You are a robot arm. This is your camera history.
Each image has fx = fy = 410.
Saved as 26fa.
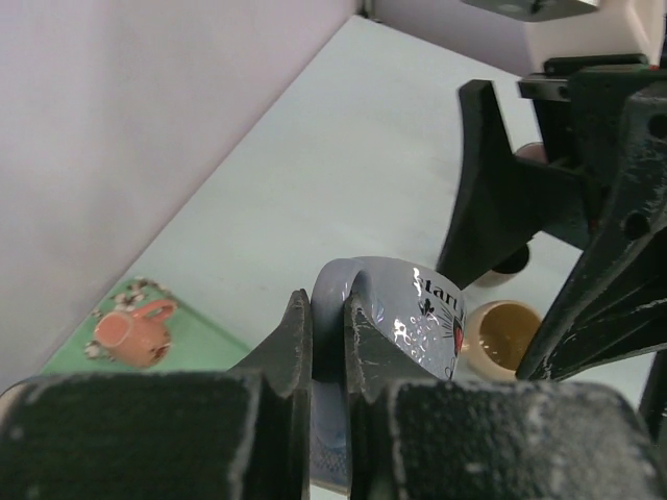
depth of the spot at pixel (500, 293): 57.5 cm
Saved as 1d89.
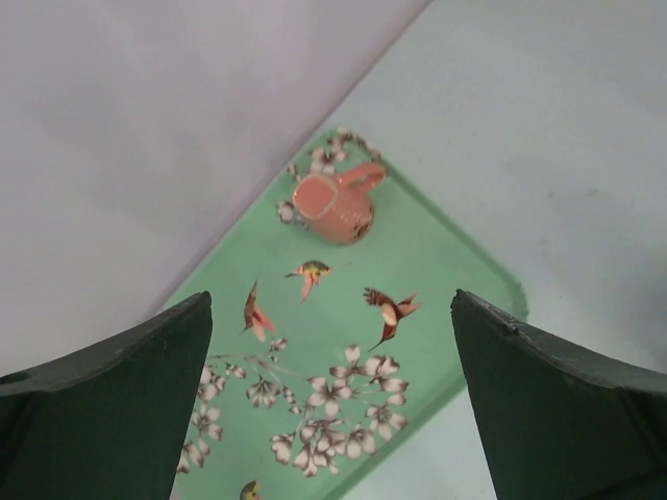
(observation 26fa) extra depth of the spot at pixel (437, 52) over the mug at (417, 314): 62.0 cm
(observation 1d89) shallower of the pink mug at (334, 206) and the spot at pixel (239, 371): the pink mug at (334, 206)
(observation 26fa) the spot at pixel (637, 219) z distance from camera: 14.0 cm
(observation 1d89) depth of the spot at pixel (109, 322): 51.8 cm
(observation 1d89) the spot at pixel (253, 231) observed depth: 50.3 cm
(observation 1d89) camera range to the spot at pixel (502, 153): 41.1 cm
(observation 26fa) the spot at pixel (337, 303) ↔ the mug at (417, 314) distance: 3.9 cm
